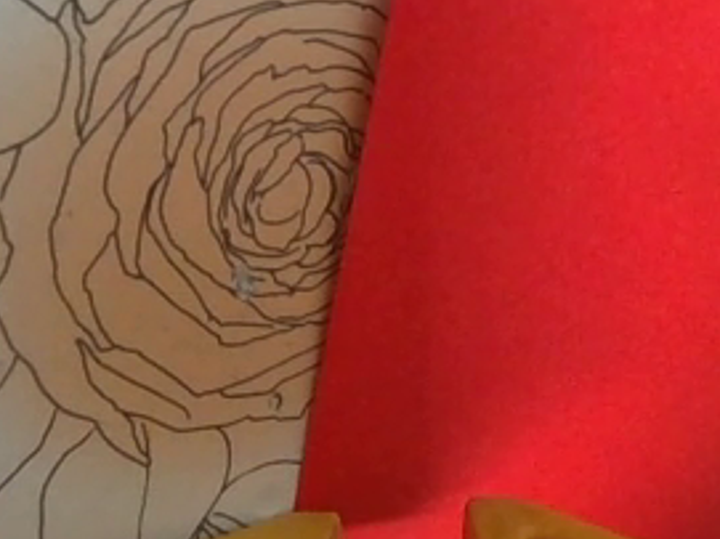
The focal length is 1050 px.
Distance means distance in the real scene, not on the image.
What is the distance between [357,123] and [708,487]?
7.8 cm

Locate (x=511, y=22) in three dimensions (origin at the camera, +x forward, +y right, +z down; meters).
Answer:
(0.084, 0.012, -0.020)

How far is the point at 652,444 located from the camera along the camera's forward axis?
0.393 feet

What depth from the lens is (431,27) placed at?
0.08 metres

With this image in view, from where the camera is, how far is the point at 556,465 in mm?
111

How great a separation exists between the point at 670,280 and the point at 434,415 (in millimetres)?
31

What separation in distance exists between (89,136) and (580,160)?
46mm

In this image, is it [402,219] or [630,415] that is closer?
[402,219]

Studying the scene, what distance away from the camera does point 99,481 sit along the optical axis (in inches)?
3.11

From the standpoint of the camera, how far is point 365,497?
9.6 cm

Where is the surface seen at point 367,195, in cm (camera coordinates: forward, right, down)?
(8.3, 0.1, -0.6)

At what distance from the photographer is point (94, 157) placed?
0.07 m

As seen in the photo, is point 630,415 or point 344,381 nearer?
point 344,381

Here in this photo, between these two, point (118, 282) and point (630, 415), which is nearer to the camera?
point (118, 282)

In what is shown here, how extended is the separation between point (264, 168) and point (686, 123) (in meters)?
0.05

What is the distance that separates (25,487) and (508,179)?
0.05 m

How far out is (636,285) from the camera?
106 mm

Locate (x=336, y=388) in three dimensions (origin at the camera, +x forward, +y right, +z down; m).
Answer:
(0.089, -0.002, 0.010)

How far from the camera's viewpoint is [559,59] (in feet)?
0.29

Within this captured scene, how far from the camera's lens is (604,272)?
103 millimetres

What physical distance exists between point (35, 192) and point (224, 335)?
20 millimetres
